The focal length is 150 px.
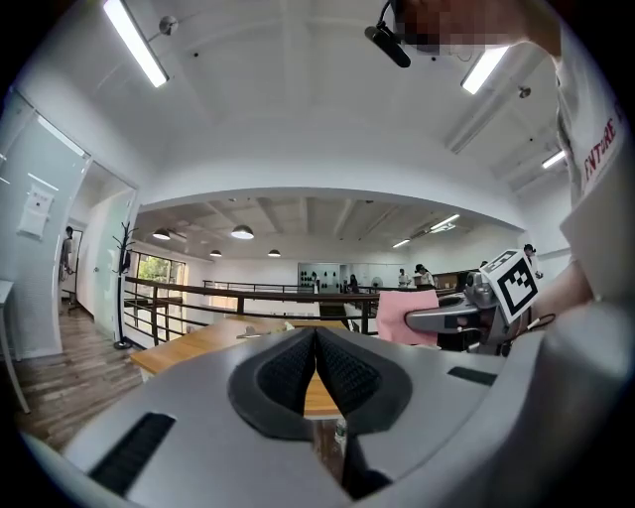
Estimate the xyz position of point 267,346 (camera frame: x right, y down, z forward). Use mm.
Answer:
(-26, 51, 73)

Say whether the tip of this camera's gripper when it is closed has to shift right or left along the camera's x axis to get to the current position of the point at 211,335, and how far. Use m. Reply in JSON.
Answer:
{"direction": "left", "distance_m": 0.583}

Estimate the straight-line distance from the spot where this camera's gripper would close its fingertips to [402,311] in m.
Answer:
0.178

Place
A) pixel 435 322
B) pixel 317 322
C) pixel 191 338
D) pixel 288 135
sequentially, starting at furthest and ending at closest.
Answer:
1. pixel 288 135
2. pixel 317 322
3. pixel 191 338
4. pixel 435 322

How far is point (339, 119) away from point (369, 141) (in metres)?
0.546

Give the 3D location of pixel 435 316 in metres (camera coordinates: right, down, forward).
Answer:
(0.168, 0.086, 0.166)

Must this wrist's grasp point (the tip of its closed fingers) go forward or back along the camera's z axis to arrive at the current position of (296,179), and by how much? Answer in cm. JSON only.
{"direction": "forward", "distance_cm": 144.1}

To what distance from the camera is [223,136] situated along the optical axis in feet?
5.503

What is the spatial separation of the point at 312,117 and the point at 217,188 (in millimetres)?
1608

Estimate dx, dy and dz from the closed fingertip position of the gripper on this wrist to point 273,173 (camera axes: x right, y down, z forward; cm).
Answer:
(-47.7, -98.0, 144.9)

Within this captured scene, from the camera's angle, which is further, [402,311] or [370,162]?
[370,162]

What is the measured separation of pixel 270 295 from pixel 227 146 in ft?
6.786

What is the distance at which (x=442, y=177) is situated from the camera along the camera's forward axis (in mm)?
1665

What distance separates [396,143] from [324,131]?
3.373 ft

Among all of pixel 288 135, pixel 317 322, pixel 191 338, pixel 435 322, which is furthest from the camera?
pixel 288 135

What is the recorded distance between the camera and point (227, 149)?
1.634 metres

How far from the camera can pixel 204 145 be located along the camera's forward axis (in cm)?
166.2

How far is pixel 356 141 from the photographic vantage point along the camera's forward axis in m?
1.659

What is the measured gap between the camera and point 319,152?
5.312 ft

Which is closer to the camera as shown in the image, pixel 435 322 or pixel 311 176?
pixel 435 322

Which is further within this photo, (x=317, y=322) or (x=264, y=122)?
(x=264, y=122)

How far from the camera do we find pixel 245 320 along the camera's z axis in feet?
3.506

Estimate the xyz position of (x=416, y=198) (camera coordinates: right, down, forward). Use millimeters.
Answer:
(1271, -689, 1598)

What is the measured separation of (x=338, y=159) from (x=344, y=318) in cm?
178.6

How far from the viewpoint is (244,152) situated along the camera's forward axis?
161.8cm

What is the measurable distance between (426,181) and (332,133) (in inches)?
55.38

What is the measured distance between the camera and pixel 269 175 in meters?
1.554
